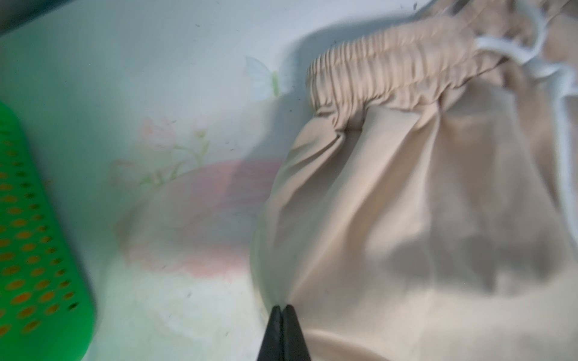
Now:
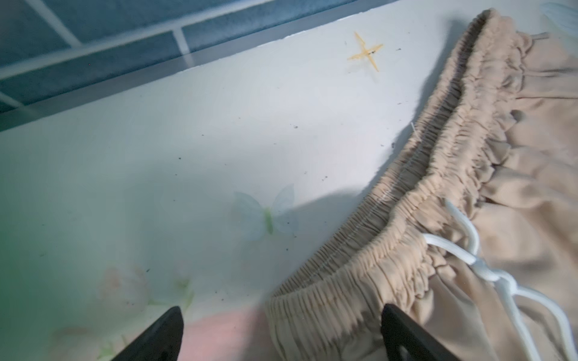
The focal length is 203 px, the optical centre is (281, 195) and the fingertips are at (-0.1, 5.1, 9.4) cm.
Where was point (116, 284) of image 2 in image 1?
[150, 131]
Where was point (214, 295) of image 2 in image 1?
[226, 145]
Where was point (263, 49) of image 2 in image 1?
out of view
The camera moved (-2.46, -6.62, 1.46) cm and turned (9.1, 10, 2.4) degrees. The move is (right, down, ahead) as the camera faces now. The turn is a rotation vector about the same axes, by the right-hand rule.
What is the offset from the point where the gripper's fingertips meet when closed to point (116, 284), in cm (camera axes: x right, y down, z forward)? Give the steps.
Match in image 1: (150, 131)
Lens distortion: small, but non-square pixels can throw off triangulation
Depth ≈ 12.0 cm
Right of the camera ≈ -9.8 cm
Down from the camera ≈ 4.9 cm
Offset = (right, down, depth) - fingertips = (-9.8, 4.9, 12.0) - (-0.1, 5.1, 9.4) = (-9.7, -0.2, 2.6) cm
Between the fingers? no
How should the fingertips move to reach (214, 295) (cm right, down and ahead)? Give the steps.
Match in image 1: (226, 145)
Lens distortion: small, but non-square pixels can throw off triangulation
Depth ≈ 12.5 cm
Right of the camera ≈ -4.1 cm
Down from the camera ≈ 5.8 cm
Offset = (right, down, depth) - fingertips = (-4.1, 5.8, 12.5) - (-0.1, 5.1, 9.4) = (-4.0, 0.7, 3.1) cm
Between the fingers? no
